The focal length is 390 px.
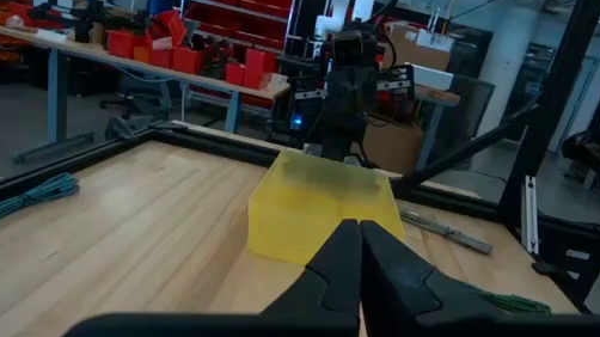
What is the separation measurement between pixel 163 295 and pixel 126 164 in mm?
341

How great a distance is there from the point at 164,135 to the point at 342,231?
2.465 feet

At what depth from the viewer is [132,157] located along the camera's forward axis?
68.0 cm

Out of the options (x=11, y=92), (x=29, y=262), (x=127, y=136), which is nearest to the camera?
(x=29, y=262)

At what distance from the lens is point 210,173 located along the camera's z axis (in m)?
0.683

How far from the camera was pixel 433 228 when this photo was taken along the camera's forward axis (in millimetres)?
638

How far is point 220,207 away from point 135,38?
76.62 inches

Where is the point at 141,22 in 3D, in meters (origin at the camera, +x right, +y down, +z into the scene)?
(-0.969, -0.899, 2.457)

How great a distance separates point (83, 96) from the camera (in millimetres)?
4110

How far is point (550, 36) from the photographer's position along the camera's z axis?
16.536 ft

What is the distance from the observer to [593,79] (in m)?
4.919

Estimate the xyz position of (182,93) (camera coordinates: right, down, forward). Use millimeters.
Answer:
(-990, -631, 3361)

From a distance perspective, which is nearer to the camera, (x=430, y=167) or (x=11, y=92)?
(x=430, y=167)

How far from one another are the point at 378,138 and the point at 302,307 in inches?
90.85

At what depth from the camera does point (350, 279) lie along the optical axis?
0.230 ft

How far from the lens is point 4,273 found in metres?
0.359

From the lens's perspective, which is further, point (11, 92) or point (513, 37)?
point (513, 37)
